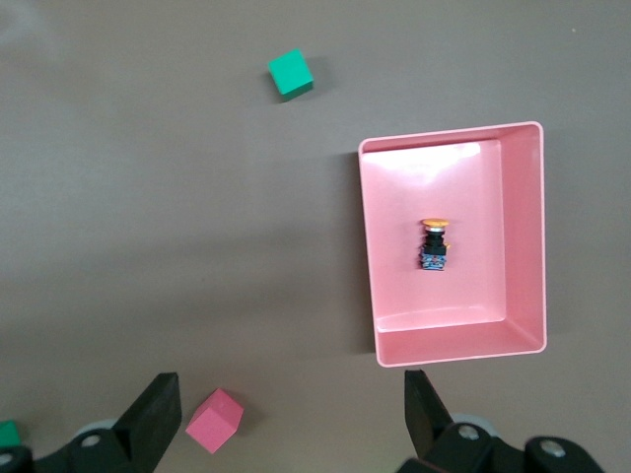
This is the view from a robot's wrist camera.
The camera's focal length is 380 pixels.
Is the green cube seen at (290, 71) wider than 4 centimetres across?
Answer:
yep
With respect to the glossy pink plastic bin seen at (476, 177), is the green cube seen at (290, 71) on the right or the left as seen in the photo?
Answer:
left
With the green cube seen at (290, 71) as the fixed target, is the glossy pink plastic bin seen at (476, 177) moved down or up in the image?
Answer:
up
